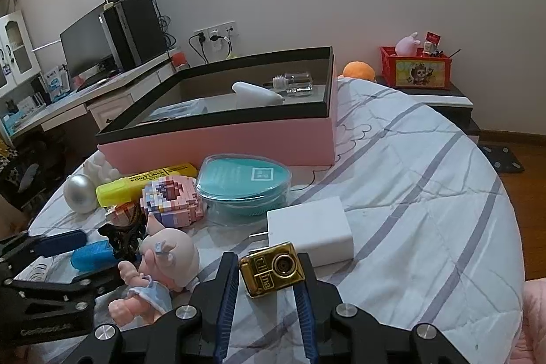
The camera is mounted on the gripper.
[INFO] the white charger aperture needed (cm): 4.7
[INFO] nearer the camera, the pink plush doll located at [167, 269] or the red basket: pink plush doll
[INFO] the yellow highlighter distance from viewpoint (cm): 21.8
